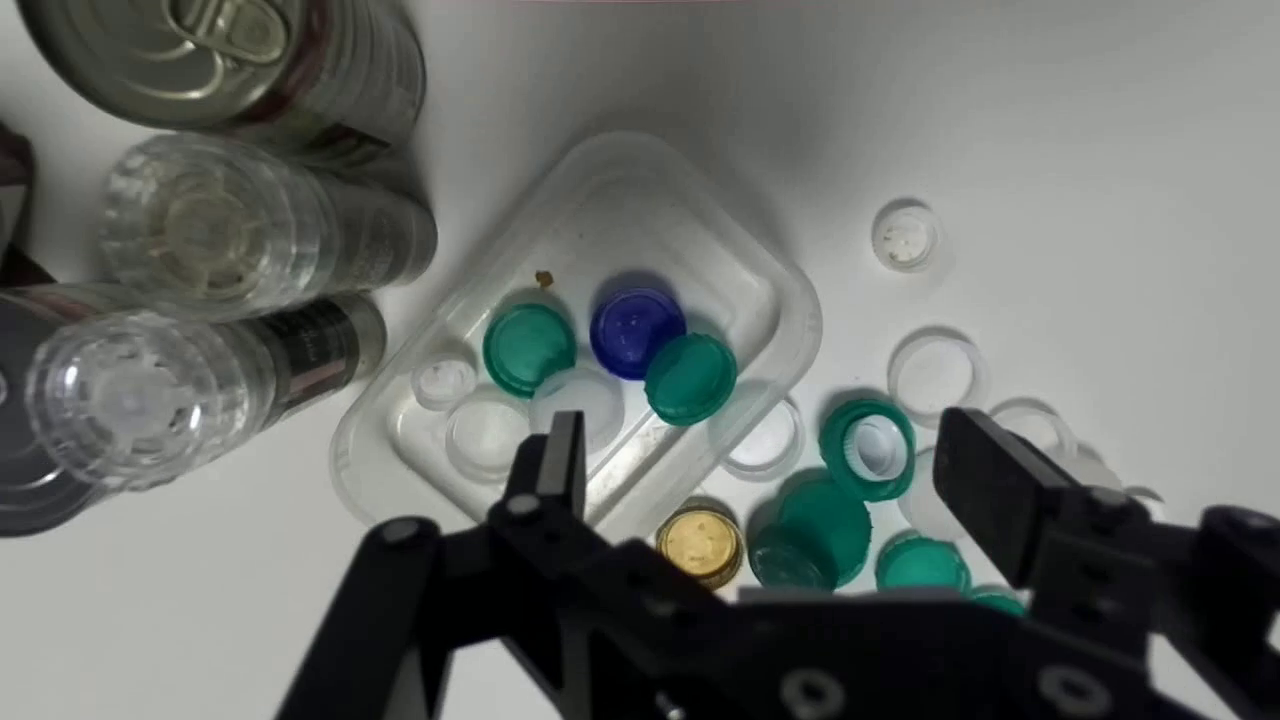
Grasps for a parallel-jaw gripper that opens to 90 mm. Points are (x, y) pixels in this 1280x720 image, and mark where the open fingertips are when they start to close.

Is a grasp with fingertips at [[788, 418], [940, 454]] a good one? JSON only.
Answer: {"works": true}

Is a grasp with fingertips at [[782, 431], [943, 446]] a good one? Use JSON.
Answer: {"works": true}

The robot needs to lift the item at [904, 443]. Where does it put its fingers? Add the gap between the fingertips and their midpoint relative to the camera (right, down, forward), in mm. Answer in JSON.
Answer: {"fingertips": [[797, 433], [924, 463]], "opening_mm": 58, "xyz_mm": [102, 40, 302]}

